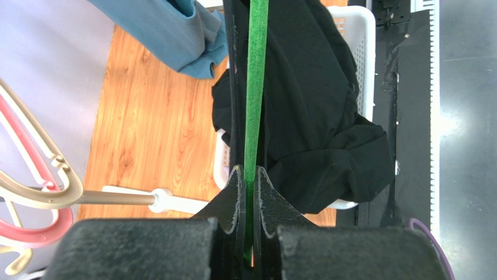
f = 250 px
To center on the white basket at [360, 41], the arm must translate right.
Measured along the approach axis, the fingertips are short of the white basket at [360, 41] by 14 in.
